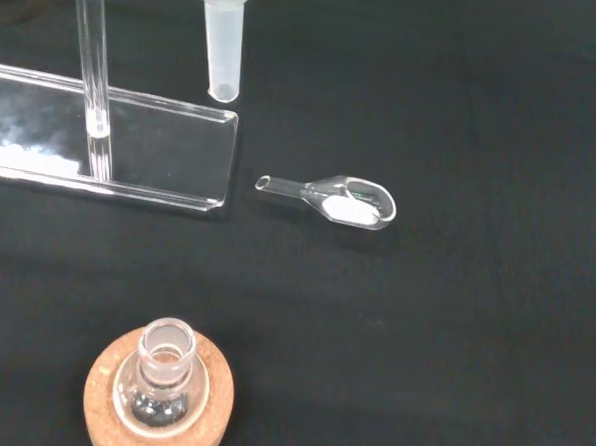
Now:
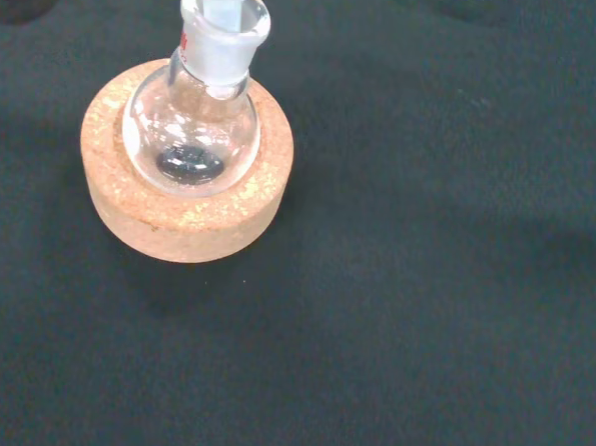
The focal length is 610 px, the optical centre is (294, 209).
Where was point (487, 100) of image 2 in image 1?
[380, 321]
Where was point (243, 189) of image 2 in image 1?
[198, 431]
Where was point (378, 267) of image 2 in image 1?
out of view
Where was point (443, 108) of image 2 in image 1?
[347, 331]
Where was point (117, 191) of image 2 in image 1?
[110, 442]
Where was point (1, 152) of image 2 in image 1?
[22, 403]
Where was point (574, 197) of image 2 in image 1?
[445, 398]
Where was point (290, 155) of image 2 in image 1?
[231, 397]
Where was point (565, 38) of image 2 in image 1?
[439, 262]
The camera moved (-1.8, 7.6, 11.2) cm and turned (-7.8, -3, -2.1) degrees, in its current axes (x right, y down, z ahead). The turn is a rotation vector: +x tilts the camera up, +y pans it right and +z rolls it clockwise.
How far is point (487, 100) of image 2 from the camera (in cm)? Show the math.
Match in image 1: (380, 321)
Lens distortion: small
With the camera's turn undone = (380, 321) rotated by (7.8, 3, 2.1) degrees = (409, 241)
Shift in y = 241 − 100 = 141 px
Pixels from centre = 241 − 209 = 32 px
Depth = (focal length × move down − pixels from centre × move ahead) ÷ shift = (610 × 7.6 − 32 × 11.2) ÷ 141 = (4636 − 358.4) ÷ 141 = 4277.6 ÷ 141 = 30.3 cm
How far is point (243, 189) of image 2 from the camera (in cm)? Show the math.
Match in image 1: (198, 431)
Lens distortion: small
With the camera's turn undone = (198, 431) rotated by (7.8, 3, 2.1) degrees = (227, 337)
Shift in y = 337 − 189 = 148 px
Pixels from centre = 337 − 209 = 128 px
Depth = (focal length × move down − pixels from centre × move ahead) ÷ shift = (610 × 7.6 − 128 × 11.2) ÷ 148 = (4636 − 1433.6) ÷ 148 = 3202.4 ÷ 148 = 21.6 cm
